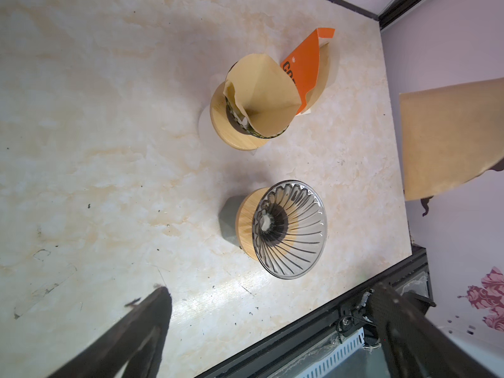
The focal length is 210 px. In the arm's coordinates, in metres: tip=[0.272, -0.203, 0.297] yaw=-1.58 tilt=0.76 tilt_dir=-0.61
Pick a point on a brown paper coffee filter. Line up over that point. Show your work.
Brown paper coffee filter: at (468, 122)
Spot straight below the gripper: (184, 236)
Offset right in the image: about 0.190 m
Offset up in the image: about 0.110 m
Image right, in the arm's axes = (cos(yaw), sin(yaw)) = (cos(-1.58), sin(-1.58)) = (-0.009, -1.000)
Image up, in the arm's axes = (-sin(yaw), cos(yaw)) = (1.000, -0.009)
Move = offset right * image right + offset up * image up = 0.190 * (-0.009, -1.000) + 0.110 * (1.000, -0.009) = (0.108, -0.191) m
Goal = tip + move = (0.272, -0.203) + (0.108, -0.191) = (0.380, -0.394) m
Distance to move = sqrt(0.108^2 + (-0.191)^2) = 0.219 m
Lined up before the move (within 0.02 m)? 0.219 >= 0.02, so no
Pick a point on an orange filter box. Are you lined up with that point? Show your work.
Orange filter box: at (304, 65)
Spot straight below the gripper: (184, 236)
Offset right in the image: about 0.195 m
Offset up in the image: about 0.306 m
Image right, in the arm's axes = (cos(yaw), sin(yaw)) = (cos(-1.58), sin(-1.58)) = (-0.009, -1.000)
Image up, in the arm's axes = (-sin(yaw), cos(yaw)) = (1.000, -0.009)
Move = offset right * image right + offset up * image up = 0.195 * (-0.009, -1.000) + 0.306 * (1.000, -0.009) = (0.304, -0.198) m
Goal = tip + move = (0.272, -0.203) + (0.304, -0.198) = (0.576, -0.401) m
Distance to move = sqrt(0.304^2 + (-0.198)^2) = 0.363 m
Lined up (within 0.02 m)? 0.363 >= 0.02, so no
